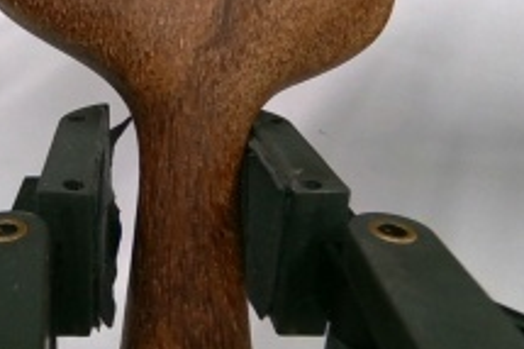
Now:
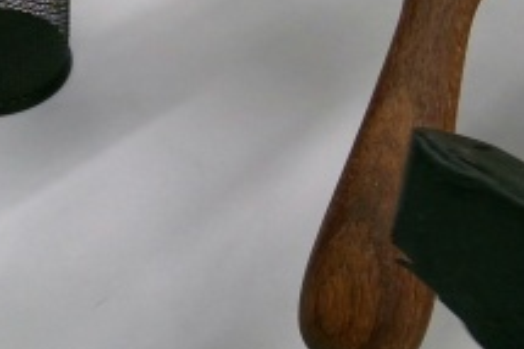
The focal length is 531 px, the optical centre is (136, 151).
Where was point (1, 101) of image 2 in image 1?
out of view
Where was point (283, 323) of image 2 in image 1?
hidden
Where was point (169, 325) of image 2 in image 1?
out of view
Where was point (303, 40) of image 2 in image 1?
hidden
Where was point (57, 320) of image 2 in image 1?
out of view
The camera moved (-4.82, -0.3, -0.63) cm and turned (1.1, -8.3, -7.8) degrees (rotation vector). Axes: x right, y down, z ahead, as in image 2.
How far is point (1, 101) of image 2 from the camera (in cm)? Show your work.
Same point in image 1: out of view, so can't triangulate
Estimated depth: about 24.4 cm
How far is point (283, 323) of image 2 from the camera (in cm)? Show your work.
Same point in image 1: hidden, so can't triangulate
Estimated depth: about 18.8 cm
